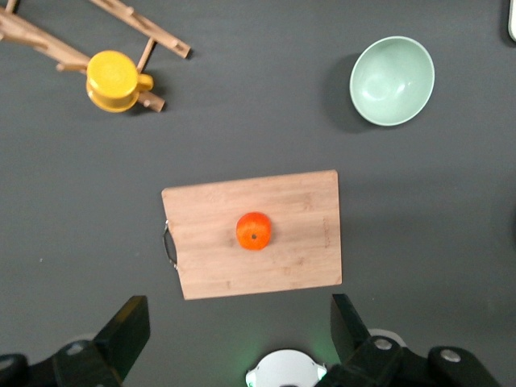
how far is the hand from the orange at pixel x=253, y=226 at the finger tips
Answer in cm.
Close to 38.6 cm.
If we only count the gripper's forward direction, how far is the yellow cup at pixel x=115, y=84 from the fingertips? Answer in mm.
298 mm forward.
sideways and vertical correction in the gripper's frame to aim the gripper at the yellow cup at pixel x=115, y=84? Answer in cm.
Go 19.7 cm left and 19.8 cm up.
